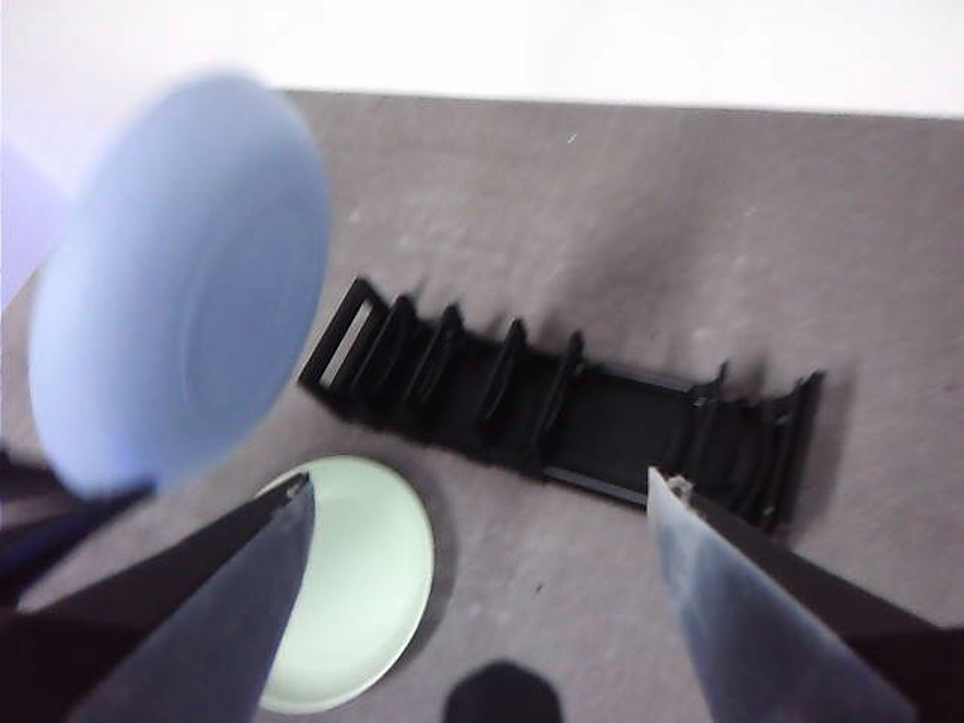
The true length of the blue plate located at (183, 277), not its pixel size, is 19.8 cm.
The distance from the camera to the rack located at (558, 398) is 57.0 cm.
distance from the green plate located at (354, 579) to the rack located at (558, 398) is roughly 22.7 cm
